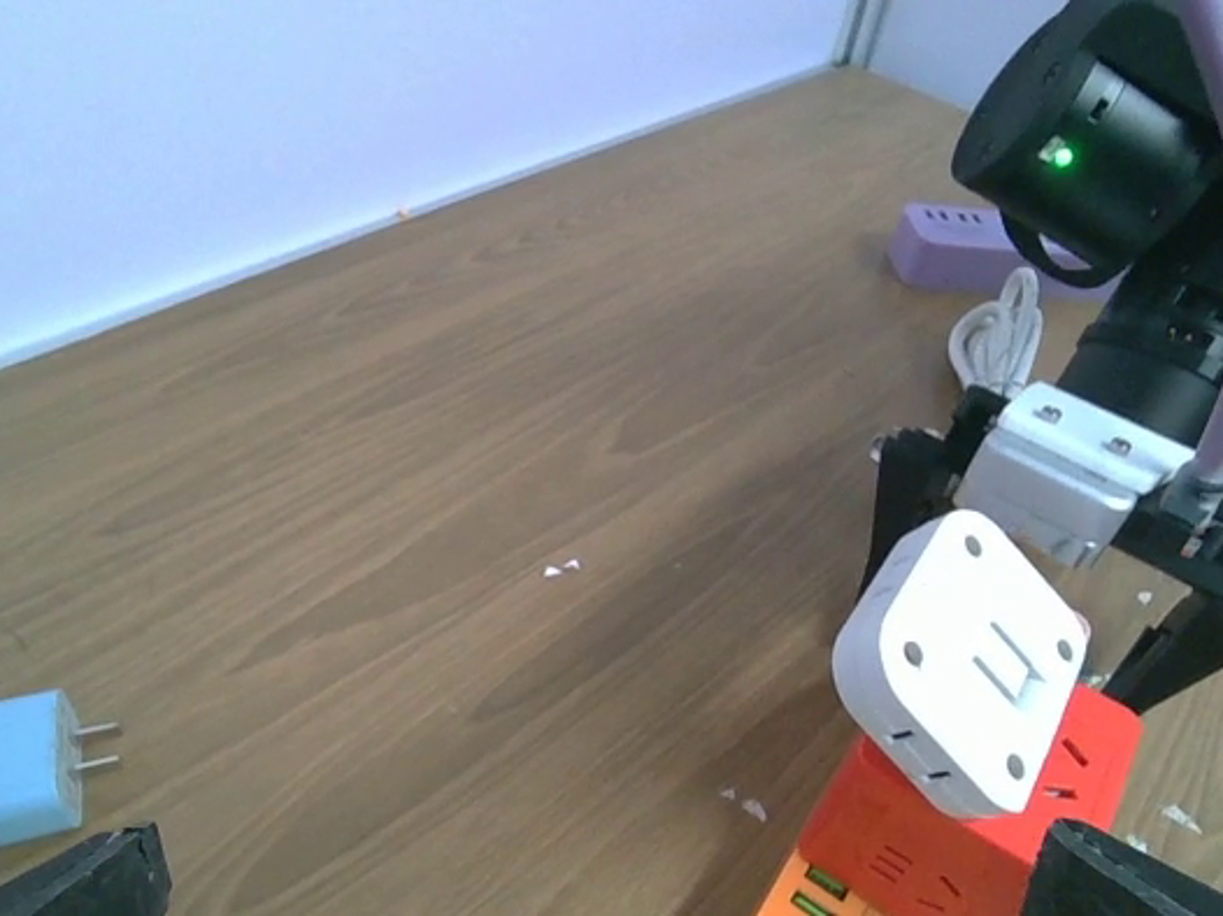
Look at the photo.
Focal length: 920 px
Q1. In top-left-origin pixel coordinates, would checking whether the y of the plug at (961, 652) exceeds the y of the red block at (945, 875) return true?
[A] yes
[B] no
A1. B

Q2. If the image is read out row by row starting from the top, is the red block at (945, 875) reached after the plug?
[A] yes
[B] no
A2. A

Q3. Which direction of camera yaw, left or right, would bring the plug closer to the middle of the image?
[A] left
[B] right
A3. B

